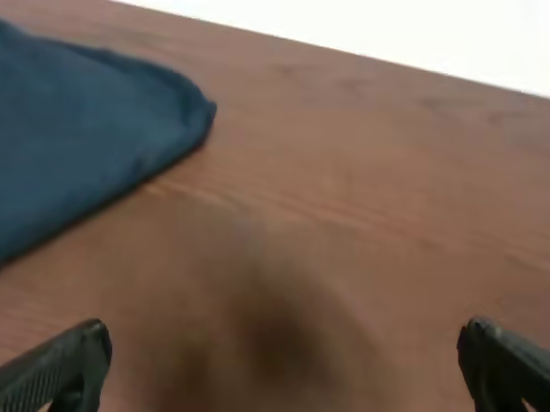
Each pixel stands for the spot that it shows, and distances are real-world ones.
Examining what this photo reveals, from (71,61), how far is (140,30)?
0.176 meters

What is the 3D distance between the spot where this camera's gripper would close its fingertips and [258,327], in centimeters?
17.9

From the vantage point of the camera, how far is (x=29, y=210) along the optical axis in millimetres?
263

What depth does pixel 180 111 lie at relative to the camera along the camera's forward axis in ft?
1.220

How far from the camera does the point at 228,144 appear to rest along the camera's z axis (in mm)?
387

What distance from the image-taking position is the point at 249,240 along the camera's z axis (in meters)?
0.314

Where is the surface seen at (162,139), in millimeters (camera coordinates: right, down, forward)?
(-102, -61, 340)

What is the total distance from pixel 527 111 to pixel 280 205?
423 millimetres

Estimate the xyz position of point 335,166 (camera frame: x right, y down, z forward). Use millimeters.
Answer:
(63, -41, 389)

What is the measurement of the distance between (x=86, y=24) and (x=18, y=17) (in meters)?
0.082

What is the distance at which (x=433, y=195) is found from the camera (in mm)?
381

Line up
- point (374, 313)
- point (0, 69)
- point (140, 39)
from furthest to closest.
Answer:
point (140, 39), point (0, 69), point (374, 313)

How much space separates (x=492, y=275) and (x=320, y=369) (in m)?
0.185

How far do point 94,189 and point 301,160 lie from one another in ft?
0.644

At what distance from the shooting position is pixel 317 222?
0.337 meters

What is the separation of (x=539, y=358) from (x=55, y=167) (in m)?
0.315

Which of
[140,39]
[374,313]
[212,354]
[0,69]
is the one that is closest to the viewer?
[212,354]

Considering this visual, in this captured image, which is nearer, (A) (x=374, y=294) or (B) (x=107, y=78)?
(A) (x=374, y=294)

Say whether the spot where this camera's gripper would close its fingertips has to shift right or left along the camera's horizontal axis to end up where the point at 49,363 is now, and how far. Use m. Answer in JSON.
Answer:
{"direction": "left", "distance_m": 0.047}

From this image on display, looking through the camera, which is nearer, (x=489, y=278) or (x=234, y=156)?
(x=489, y=278)

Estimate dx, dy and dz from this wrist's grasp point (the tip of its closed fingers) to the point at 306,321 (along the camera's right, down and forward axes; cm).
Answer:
(2.1, 5.1, 17.9)

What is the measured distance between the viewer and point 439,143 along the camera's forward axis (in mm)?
441

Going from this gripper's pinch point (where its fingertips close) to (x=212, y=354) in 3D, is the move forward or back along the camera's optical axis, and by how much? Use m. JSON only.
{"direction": "forward", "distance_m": 0.155}

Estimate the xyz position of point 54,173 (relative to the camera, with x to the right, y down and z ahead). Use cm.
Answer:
(-16.7, -2.5, 28.6)

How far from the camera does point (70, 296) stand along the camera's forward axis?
0.861 ft

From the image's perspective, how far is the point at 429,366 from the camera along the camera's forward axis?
0.862ft

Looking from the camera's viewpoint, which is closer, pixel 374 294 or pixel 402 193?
pixel 374 294
